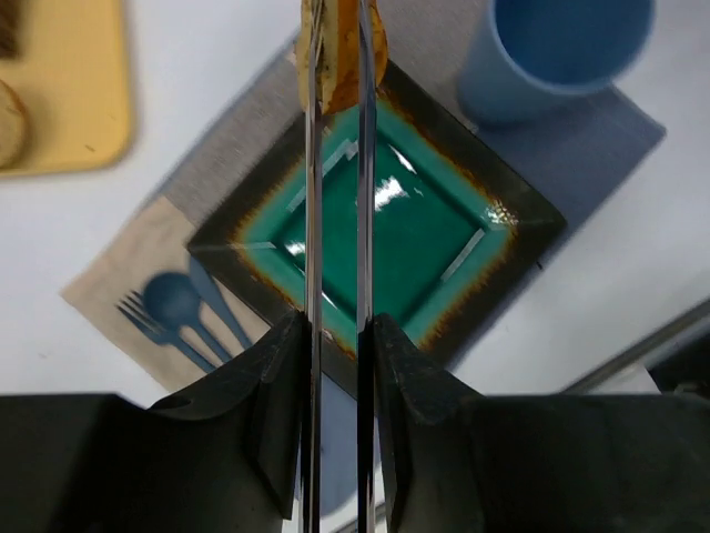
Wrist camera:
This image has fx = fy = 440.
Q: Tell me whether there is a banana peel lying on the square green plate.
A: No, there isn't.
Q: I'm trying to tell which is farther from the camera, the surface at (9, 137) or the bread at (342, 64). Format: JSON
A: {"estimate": "surface at (9, 137)"}
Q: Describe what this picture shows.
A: A gripper with two thin metal fingers holds a yellow-orange item above a table set with a dish, a cup, utensils and cloth, with part of a tray in the corner.
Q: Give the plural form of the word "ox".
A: Oxen
